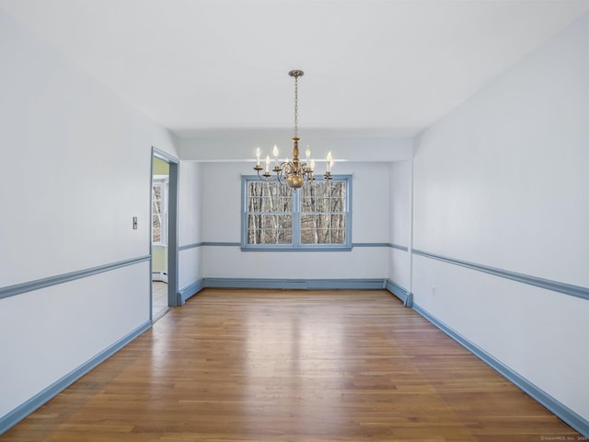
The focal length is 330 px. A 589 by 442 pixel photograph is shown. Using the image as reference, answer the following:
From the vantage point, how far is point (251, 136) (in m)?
4.75

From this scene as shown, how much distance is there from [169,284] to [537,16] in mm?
4867

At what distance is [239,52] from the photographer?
2416 mm

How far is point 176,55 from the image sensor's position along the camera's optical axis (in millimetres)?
2449

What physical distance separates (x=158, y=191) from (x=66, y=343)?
5066 mm

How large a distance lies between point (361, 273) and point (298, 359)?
3250 millimetres

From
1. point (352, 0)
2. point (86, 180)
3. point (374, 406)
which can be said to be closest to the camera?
point (352, 0)

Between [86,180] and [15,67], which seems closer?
[15,67]

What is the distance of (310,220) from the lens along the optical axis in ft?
20.3

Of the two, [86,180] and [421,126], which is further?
[421,126]

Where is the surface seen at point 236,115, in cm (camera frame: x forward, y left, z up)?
(383, 68, 122)

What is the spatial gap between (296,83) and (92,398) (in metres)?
2.93

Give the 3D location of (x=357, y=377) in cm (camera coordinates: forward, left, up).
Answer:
(271, -52, -128)

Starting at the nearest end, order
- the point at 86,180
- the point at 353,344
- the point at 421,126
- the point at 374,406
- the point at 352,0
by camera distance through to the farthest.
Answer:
1. the point at 352,0
2. the point at 374,406
3. the point at 86,180
4. the point at 353,344
5. the point at 421,126

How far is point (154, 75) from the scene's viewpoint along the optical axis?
9.16 feet

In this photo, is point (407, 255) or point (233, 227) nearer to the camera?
point (407, 255)

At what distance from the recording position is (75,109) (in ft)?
8.65

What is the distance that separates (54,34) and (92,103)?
0.71 meters

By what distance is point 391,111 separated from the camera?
146 inches

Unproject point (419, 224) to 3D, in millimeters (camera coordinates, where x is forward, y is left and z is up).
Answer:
(4617, -1736, -45)

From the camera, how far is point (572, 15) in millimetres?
1986

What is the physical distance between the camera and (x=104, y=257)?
9.87 feet

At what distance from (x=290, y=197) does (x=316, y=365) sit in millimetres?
3665
